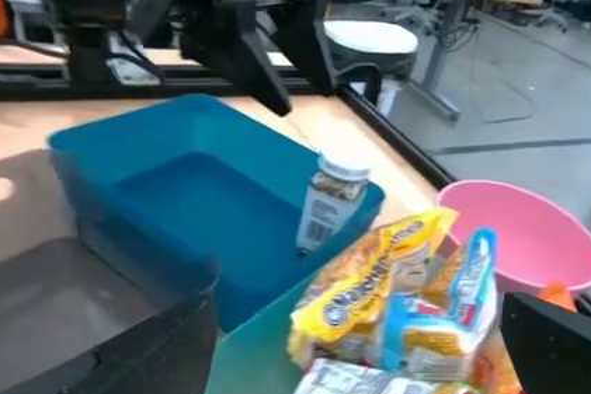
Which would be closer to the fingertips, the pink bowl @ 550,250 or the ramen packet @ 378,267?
ramen packet
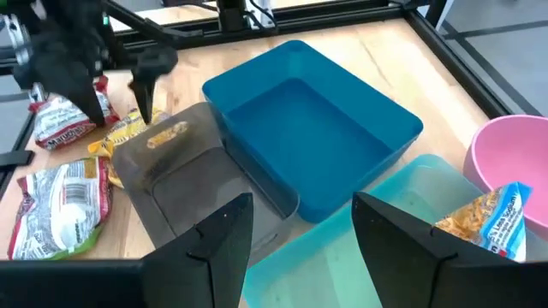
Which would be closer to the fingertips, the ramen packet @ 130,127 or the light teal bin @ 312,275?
light teal bin
